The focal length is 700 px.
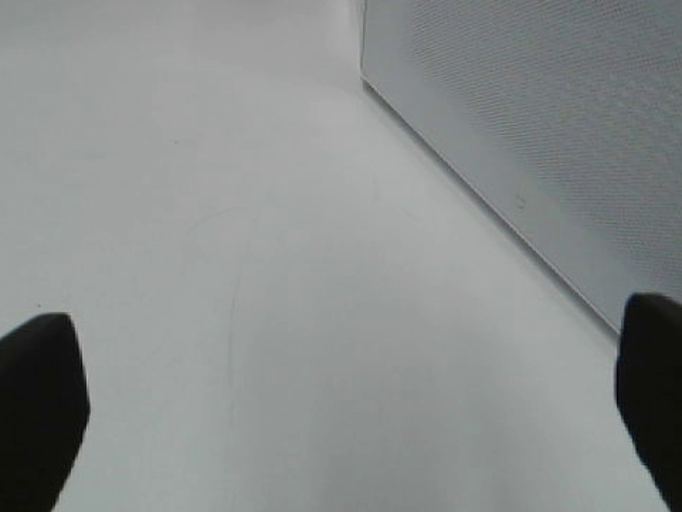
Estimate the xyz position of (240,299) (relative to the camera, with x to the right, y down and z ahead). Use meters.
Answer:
(-0.060, 0.026, 0.418)

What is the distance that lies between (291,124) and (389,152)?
7.7 centimetres

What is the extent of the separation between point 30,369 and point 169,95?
0.46m

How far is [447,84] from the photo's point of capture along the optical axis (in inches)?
17.26

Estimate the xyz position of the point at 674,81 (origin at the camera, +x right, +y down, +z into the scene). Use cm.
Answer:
(14.3, -7.5, 29.7)

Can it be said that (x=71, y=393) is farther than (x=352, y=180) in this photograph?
No

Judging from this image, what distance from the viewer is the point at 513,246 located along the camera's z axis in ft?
1.46

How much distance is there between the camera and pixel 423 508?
0.35m

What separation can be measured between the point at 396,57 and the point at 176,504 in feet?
1.02

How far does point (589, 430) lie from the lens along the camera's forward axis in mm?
372

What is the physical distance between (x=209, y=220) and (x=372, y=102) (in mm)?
161

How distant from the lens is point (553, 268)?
1.416 feet

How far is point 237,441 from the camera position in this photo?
1.200ft

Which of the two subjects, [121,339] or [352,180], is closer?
[121,339]

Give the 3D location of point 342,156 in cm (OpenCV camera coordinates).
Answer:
(0.1, -7.0, 49.2)

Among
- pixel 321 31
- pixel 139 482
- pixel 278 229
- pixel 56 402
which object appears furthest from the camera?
pixel 321 31

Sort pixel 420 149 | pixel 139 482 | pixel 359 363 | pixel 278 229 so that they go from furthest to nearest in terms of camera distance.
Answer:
pixel 420 149 > pixel 278 229 > pixel 359 363 > pixel 139 482

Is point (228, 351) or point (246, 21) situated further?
point (246, 21)

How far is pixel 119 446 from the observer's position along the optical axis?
0.36 m

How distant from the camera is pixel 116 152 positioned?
49.2cm

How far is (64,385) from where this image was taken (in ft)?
0.37

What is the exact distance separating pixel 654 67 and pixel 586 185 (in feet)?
0.27

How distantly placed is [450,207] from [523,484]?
0.18m
